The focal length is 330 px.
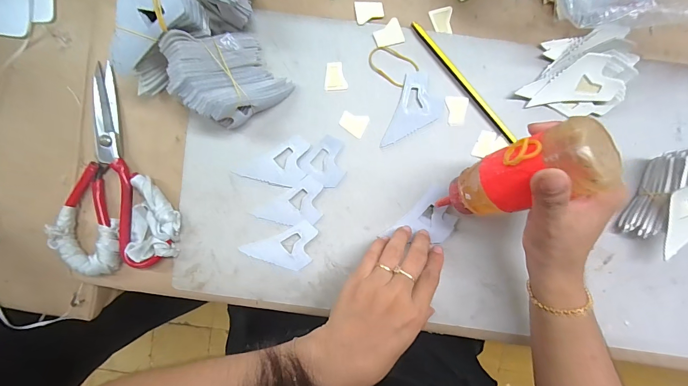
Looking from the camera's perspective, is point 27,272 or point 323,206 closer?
point 323,206

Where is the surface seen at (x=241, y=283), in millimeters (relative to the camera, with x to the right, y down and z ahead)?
(-110, 97, 358)

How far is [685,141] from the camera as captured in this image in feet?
1.124

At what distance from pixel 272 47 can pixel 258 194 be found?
15.4 cm

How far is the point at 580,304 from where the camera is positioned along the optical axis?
0.266 m

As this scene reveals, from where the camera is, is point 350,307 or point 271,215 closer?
point 350,307

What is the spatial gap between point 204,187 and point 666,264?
0.491 m

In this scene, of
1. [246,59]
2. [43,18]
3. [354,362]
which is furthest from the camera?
[43,18]

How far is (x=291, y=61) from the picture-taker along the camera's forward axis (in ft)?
1.137

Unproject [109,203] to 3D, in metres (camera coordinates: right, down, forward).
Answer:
(-0.246, 0.011, 0.351)

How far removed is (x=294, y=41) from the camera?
344mm

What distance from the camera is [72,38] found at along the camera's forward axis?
1.241ft

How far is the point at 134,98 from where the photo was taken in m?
0.348

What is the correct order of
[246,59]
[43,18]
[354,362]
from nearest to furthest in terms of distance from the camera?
[354,362], [246,59], [43,18]

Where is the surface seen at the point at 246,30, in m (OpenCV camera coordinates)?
(-0.100, -0.166, 0.339)

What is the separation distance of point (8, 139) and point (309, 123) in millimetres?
359

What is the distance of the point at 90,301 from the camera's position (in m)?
0.397

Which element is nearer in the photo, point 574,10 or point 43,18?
point 574,10

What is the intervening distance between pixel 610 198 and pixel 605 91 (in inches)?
6.07

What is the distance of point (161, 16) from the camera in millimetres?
278

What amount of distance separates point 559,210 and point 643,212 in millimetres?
188

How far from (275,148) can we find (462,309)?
26.3 centimetres

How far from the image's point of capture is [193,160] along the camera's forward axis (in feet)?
1.158
